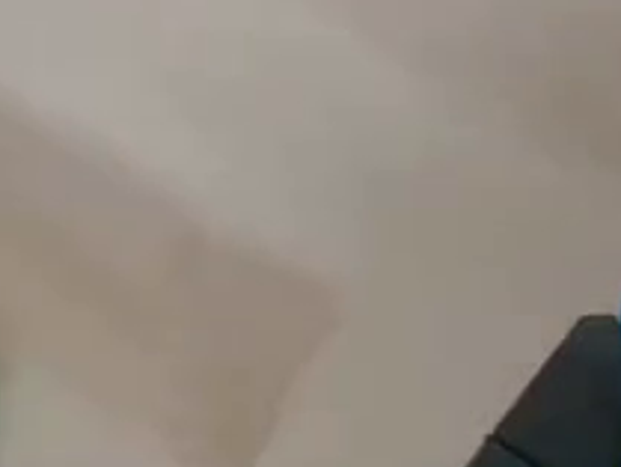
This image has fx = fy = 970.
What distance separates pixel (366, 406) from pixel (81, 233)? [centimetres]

6.3 cm.

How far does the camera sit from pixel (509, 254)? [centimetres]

17.4 cm.

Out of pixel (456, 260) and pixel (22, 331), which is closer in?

Pixel (456, 260).

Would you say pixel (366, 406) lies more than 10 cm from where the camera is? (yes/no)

Yes.

